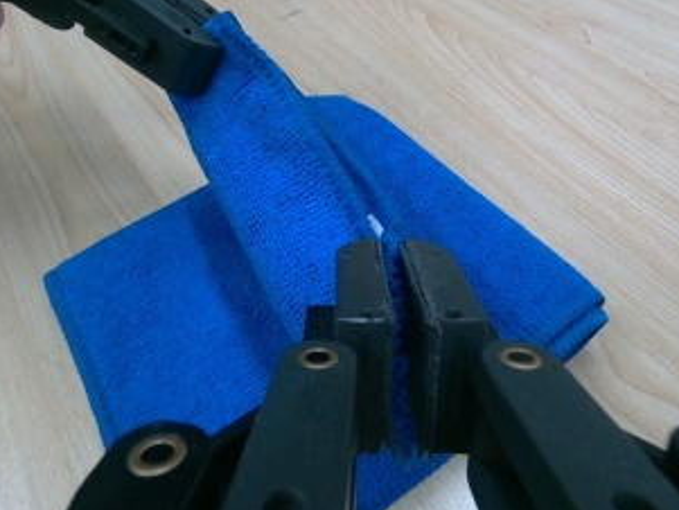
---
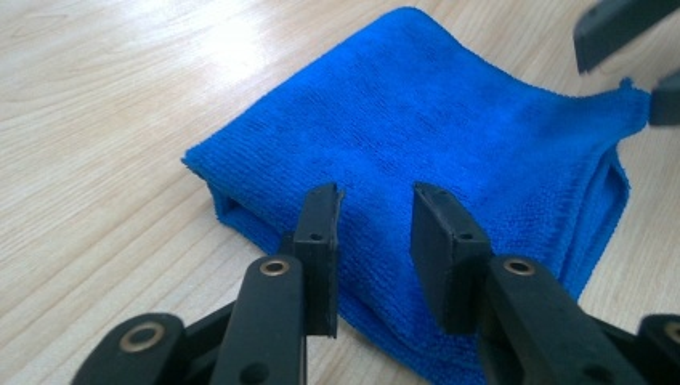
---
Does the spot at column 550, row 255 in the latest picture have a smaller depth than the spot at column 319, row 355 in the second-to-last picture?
No.
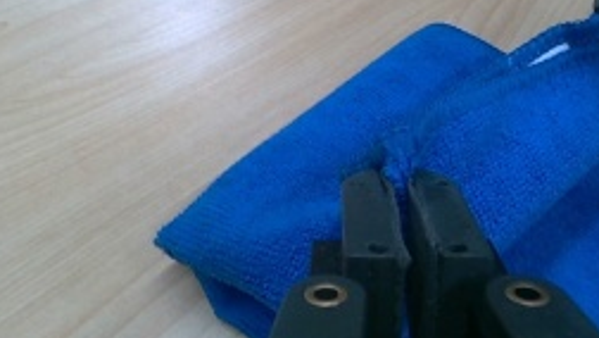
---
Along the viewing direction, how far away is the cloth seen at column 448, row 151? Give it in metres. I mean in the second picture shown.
0.157 m.
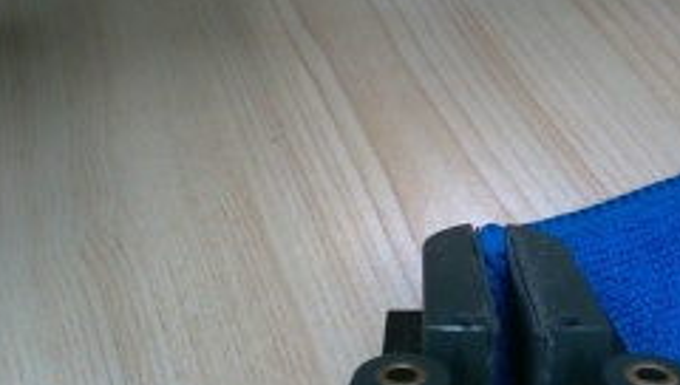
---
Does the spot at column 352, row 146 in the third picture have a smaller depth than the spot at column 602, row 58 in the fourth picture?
No.
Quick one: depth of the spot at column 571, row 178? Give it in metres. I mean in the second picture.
0.131 m.
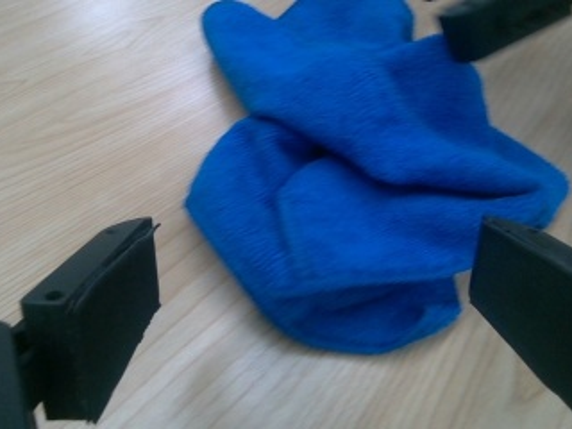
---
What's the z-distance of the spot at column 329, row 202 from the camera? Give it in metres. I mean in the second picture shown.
0.089 m.
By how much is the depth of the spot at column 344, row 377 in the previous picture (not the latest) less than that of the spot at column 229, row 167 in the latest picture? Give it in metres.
0.039 m.
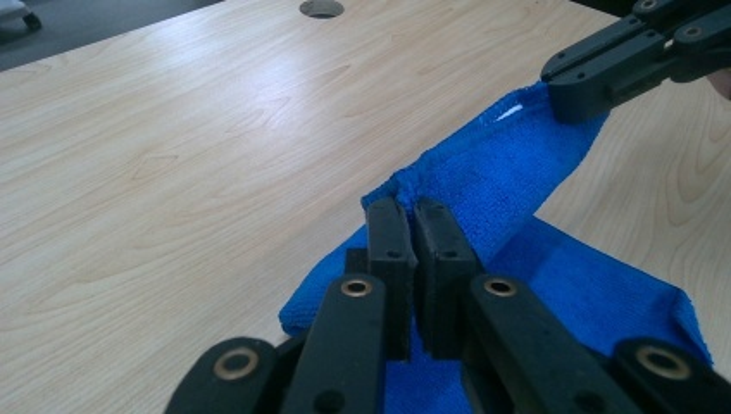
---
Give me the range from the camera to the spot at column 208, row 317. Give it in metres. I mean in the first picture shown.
0.180 m.
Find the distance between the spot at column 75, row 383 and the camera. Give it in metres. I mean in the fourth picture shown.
0.126 m.
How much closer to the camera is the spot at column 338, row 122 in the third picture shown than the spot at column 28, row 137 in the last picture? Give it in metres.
0.064 m.
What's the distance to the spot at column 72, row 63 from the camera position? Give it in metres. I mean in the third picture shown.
0.241 m.
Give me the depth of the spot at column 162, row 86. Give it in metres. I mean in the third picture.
0.234 m.
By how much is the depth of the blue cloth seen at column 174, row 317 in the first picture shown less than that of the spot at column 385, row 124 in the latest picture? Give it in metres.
0.110 m.
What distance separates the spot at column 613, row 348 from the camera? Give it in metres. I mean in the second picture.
0.049 m.
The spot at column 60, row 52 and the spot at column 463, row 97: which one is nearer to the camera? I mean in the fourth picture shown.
The spot at column 463, row 97.
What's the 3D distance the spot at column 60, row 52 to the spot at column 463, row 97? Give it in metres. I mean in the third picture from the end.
0.107 m.
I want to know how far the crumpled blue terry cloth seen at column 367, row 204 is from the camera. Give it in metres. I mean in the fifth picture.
0.152 m.
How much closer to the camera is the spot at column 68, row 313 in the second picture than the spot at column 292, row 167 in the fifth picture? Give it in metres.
0.040 m.
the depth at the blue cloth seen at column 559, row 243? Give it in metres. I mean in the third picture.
0.184 m.
